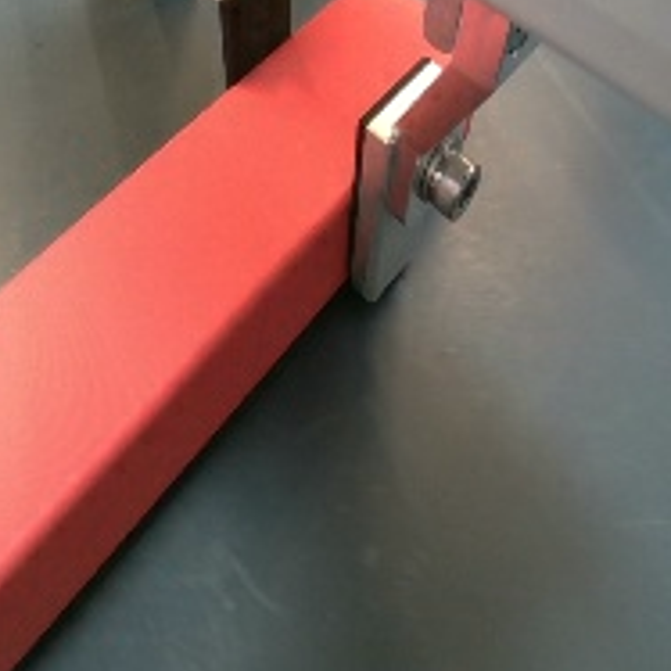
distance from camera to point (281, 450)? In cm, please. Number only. 12.6
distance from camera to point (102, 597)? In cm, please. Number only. 11.1
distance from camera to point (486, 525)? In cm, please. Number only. 12.3
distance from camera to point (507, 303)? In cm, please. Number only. 14.7
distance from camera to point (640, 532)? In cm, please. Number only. 12.5
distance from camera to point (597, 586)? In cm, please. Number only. 12.0
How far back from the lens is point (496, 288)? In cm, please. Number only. 14.8
